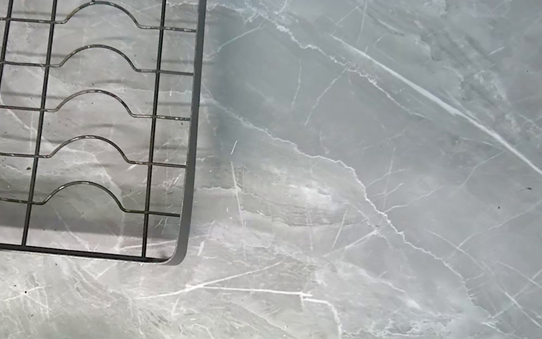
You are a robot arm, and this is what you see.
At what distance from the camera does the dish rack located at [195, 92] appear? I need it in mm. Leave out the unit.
308

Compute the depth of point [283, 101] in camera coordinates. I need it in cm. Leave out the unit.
32.3

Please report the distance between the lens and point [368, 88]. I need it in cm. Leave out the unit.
33.7

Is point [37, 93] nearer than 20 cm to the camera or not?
nope

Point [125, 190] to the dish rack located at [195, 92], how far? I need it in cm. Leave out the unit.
9.7

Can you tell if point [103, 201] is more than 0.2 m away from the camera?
yep

